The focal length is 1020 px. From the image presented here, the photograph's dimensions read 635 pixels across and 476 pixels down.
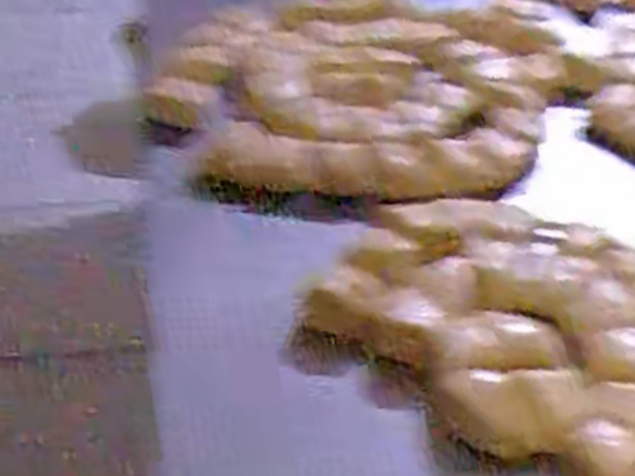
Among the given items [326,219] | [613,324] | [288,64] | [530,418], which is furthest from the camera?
[288,64]

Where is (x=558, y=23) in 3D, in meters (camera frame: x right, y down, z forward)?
(0.225, -0.201, 0.938)

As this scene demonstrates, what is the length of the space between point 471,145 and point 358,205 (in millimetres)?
108

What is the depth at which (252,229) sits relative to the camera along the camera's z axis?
2.304ft

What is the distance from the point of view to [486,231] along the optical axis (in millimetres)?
699

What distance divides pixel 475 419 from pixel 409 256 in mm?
133

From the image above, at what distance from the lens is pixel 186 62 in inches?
31.94

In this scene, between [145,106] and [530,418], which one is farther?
[145,106]

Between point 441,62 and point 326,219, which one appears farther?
point 441,62

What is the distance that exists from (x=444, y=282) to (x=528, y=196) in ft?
0.440

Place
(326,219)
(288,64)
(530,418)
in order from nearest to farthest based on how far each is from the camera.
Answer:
(530,418) < (326,219) < (288,64)

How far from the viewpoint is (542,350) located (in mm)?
621

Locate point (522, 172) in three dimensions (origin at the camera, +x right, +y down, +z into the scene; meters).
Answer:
(0.158, -0.051, 0.778)

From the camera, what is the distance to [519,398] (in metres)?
0.585

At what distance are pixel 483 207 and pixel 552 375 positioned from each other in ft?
0.557

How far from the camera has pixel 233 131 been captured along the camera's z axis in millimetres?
768

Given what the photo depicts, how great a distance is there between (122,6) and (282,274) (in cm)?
28.7

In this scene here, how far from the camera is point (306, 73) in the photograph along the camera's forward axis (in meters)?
0.845

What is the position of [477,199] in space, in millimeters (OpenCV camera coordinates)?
(117, -28, 743)

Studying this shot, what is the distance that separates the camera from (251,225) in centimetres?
70.3

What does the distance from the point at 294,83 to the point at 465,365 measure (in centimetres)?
31.3

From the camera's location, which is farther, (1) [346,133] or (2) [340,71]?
(2) [340,71]

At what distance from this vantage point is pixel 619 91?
814 mm
